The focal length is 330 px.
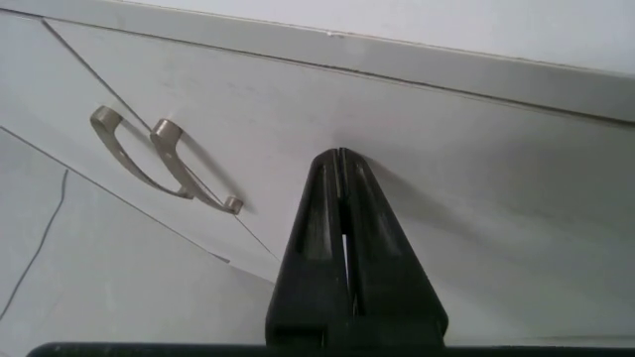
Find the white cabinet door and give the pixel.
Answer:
(496, 178)

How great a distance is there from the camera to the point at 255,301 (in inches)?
31.96
